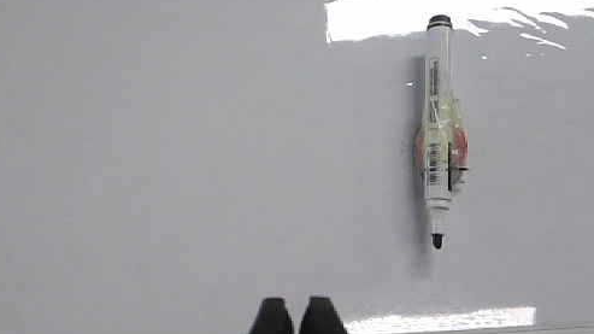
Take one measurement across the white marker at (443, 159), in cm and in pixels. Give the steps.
Actual span ≈ 13.3 cm
Endpoints: (443, 15), (443, 238)
Span in the image = 238 − 15 = 223 px
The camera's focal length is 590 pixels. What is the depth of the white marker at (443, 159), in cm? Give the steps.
Depth = focal length × actual span / span in the image = 590 × 13.3 / 223 = 35.2 cm
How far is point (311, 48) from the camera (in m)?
0.363
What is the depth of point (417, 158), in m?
0.335
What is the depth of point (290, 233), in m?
0.331
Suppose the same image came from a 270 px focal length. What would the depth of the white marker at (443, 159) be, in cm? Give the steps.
Depth = focal length × actual span / span in the image = 270 × 13.3 / 223 = 16.1 cm
